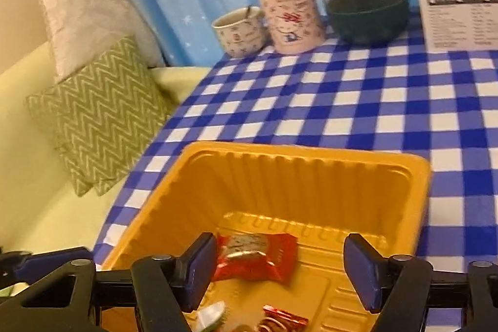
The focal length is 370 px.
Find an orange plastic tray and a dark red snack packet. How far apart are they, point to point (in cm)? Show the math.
Orange plastic tray: pixel (318, 195), depth ≈ 28.5 cm
Dark red snack packet: pixel (247, 255), depth ≈ 26.6 cm
Gap in the image plane ≈ 6.9 cm
Depth gap = 28.5 − 26.6 = 1.9 cm
Total distance = √(gap in the image plane² + depth gap²) = √(6.9² + 1.9²) = 7.2 cm
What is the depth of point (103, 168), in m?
1.052
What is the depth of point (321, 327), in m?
0.236
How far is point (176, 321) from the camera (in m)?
0.064
